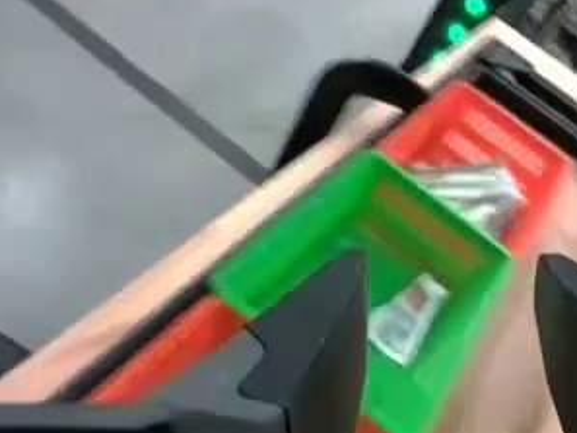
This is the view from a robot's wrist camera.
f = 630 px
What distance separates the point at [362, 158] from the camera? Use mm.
Approximately 372 millimetres.
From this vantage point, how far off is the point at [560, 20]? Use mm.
Approximately 2408 millimetres.
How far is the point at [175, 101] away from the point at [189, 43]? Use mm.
Approximately 282 millimetres.
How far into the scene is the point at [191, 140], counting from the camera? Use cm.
Approximately 167.4 centimetres.
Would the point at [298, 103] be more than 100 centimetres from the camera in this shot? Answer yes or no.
Yes.
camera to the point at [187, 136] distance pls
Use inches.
Approximately 66.2 inches.
